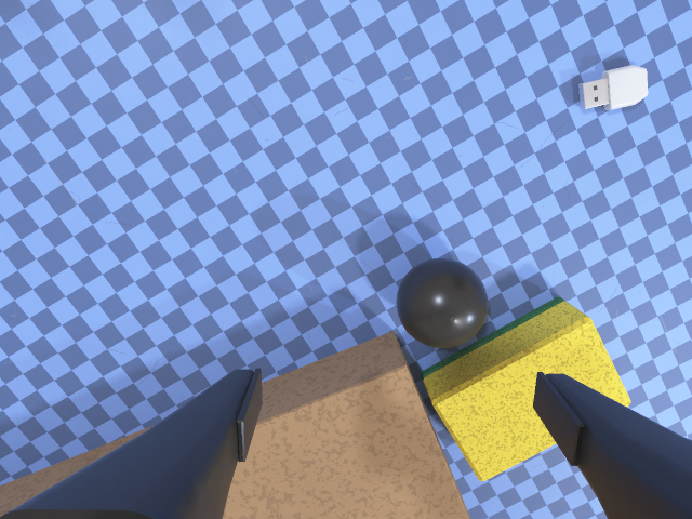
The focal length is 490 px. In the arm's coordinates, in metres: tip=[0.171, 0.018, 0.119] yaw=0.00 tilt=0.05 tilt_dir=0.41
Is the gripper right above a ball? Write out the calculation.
Ball: pixel (441, 303)
Spot straight below the gripper: (356, 244)
Gap right in the picture ≈ 0.036 m
Gap up in the picture ≈ -0.017 m
Picture right, in the arm's axes = (cos(yaw), sin(yaw)) = (cos(0.00), sin(0.00)) = (1.000, 0.000)
Picture up, in the arm's axes = (-sin(yaw), cos(yaw)) = (0.000, 1.000)
Move = gap right × picture right + gap up × picture up = 0.036 × (1.000, 0.000) + (-0.017) × (0.000, 1.000) = (0.036, -0.017) m
New position = tip + move = (0.171, 0.018) + (0.036, -0.017) = (0.207, 0.001) m
Distance to move = √(0.036² + (-0.017)²) = 0.040 m
Lined up (within 0.02 m)? 0.040 ≥ 0.02, so no
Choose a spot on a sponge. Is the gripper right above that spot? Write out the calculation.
Sponge: pixel (504, 382)
Spot straight below the gripper: (356, 244)
Gap right in the picture ≈ 0.073 m
Gap up in the picture ≈ -0.062 m
Picture right, in the arm's axes = (cos(yaw), sin(yaw)) = (cos(0.00), sin(0.00)) = (1.000, 0.000)
Picture up, in the arm's axes = (-sin(yaw), cos(yaw)) = (0.000, 1.000)
Move = gap right × picture right + gap up × picture up = 0.073 × (1.000, 0.000) + (-0.062) × (0.000, 1.000) = (0.073, -0.062) m
New position = tip + move = (0.171, 0.018) + (0.073, -0.062) = (0.244, -0.044) m
Distance to move = √(0.073² + (-0.062)²) = 0.096 m
Lined up (within 0.02 m)? 0.096 ≥ 0.02, so no
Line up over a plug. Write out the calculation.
Plug: pixel (615, 89)
Spot straight below the gripper: (356, 244)
Gap right in the picture ≈ 0.122 m
Gap up in the picture ≈ 0.077 m
Picture right, in the arm's axes = (cos(yaw), sin(yaw)) = (cos(0.00), sin(0.00)) = (1.000, 0.000)
Picture up, in the arm's axes = (-sin(yaw), cos(yaw)) = (0.000, 1.000)
Move = gap right × picture right + gap up × picture up = 0.122 × (1.000, 0.000) + 0.077 × (0.000, 1.000) = (0.122, 0.077) m
New position = tip + move = (0.171, 0.018) + (0.122, 0.077) = (0.293, 0.095) m
Distance to move = √(0.122² + 0.077²) = 0.144 m
Lined up before the move (within 0.02 m)? 0.144 ≥ 0.02, so no
